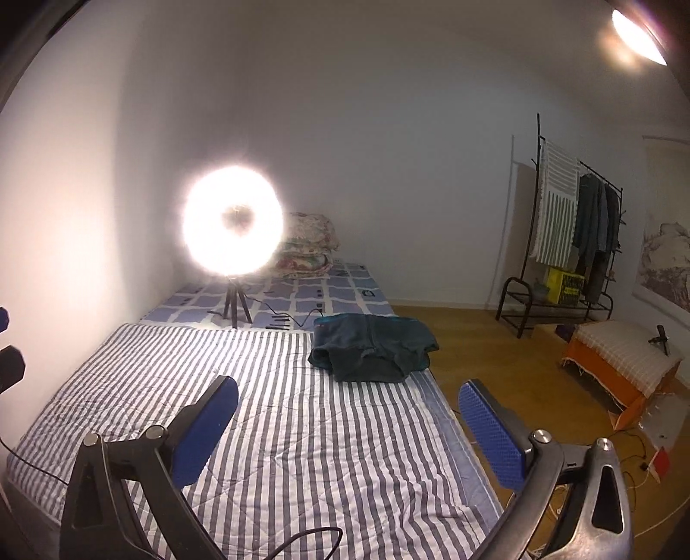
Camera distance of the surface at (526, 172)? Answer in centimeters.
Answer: 172.9 cm
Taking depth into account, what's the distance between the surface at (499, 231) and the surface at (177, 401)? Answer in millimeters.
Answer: 2305 mm
